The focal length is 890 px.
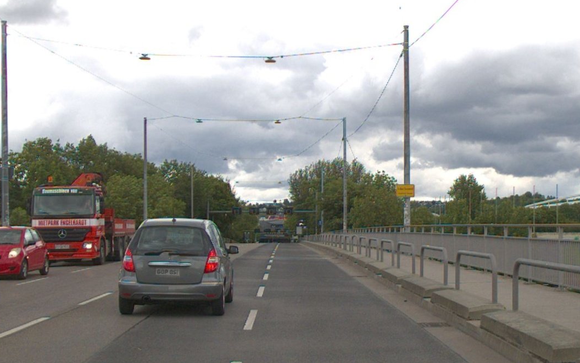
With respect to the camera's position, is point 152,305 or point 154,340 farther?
point 152,305

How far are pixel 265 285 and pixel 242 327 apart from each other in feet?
32.6

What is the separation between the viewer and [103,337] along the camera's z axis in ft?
40.0

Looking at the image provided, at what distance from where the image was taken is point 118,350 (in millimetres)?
10926

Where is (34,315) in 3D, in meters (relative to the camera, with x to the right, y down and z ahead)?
(-4.41, 2.22, 15.40)

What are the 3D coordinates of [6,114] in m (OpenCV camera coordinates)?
(-13.80, -3.10, 44.06)

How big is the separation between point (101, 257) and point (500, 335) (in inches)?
1011

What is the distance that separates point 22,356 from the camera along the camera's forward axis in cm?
1041

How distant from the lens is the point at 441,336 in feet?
41.5

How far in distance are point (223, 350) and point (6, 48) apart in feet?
120

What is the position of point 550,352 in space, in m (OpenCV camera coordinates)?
(2.70, 1.69, 9.02)

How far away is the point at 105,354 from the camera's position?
35.1 ft

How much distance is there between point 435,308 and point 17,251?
14694 mm

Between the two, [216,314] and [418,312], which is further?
[418,312]

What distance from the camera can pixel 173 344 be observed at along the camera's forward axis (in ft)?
38.1

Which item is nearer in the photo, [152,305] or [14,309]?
[152,305]

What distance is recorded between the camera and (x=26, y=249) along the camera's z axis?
85.8 ft

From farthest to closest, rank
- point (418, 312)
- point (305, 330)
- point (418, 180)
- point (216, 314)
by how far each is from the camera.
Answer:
point (418, 180)
point (418, 312)
point (216, 314)
point (305, 330)

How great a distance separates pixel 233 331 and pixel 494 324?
3913mm

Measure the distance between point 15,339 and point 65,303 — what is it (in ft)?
19.9

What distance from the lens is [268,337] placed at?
1240 cm

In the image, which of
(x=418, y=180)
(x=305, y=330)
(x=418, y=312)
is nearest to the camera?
(x=305, y=330)

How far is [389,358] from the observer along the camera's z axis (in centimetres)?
1057
